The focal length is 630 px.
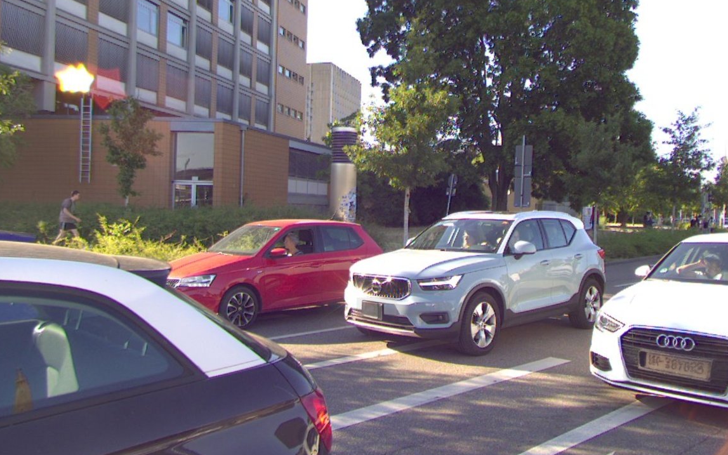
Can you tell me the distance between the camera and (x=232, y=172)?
91.2 ft

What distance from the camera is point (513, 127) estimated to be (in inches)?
1267

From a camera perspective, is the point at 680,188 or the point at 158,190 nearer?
the point at 158,190

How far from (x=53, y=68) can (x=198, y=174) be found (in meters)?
11.0

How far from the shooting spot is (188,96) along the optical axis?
149ft

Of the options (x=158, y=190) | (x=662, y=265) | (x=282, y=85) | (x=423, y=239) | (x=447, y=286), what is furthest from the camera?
(x=282, y=85)

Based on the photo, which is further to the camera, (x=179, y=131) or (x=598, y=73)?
(x=598, y=73)

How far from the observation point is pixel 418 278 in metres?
6.96

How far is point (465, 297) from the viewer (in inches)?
274

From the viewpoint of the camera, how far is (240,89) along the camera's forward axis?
174 ft

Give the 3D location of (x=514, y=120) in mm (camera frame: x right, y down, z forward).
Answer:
(7596, -5200, 32016)

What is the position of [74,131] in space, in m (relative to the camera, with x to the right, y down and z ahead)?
(-13.20, -4.21, 28.32)

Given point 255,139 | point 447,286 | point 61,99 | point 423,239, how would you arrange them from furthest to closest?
point 61,99 → point 255,139 → point 423,239 → point 447,286

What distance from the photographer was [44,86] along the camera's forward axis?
106 ft

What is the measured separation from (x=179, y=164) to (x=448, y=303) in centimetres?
2372

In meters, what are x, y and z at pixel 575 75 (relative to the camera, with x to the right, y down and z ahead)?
(10.91, -7.56, 32.66)

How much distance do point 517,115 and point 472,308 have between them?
2978 centimetres

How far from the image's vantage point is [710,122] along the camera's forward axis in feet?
106

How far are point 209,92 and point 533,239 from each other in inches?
1713

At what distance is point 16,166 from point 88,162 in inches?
158

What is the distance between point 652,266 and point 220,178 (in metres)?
22.6

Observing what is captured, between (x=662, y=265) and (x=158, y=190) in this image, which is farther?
(x=158, y=190)

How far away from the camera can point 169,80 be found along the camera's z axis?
43.2 metres
